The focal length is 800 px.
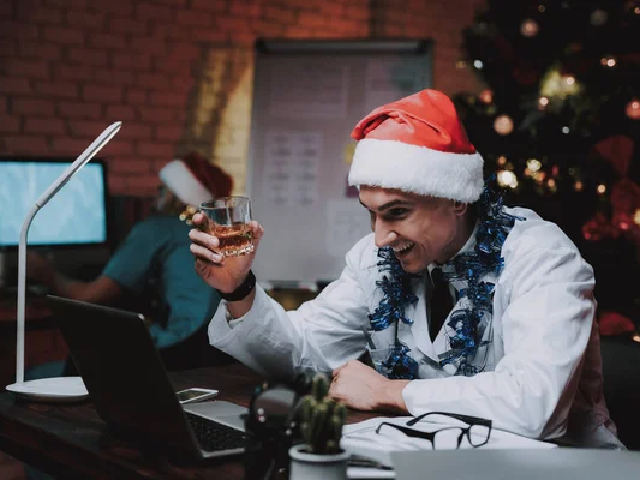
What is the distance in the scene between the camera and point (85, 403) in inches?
57.5

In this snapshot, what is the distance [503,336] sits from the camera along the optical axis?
155cm

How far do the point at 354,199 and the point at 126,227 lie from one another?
3.70ft

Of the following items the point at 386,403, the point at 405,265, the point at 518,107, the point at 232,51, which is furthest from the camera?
the point at 232,51

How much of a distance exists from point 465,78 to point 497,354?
4435 millimetres

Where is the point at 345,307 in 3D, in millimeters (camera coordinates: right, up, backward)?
(59, -159, -1878)

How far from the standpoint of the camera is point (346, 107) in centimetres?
383

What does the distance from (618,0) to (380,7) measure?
2.14m

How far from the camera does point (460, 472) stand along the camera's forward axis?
3.19 feet

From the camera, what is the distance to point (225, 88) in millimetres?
4395

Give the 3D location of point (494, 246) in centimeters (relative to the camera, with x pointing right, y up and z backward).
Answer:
(37, -1, -169)

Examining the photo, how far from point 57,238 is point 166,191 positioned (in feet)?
1.63

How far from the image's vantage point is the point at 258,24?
14.8 feet

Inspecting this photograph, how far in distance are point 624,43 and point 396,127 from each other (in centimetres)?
195

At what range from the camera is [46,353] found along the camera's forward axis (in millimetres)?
3670

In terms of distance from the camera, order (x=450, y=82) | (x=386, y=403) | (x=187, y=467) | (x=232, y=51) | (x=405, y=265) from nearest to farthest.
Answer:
(x=187, y=467)
(x=386, y=403)
(x=405, y=265)
(x=232, y=51)
(x=450, y=82)

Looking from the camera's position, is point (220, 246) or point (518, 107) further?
point (518, 107)

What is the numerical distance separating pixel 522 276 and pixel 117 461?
33.5 inches

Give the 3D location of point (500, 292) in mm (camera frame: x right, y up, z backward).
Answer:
(368, -107, -1647)

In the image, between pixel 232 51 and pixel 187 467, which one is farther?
pixel 232 51

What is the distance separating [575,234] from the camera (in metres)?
3.34

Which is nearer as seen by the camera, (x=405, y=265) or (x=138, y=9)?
(x=405, y=265)

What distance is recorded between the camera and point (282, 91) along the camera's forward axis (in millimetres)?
3886
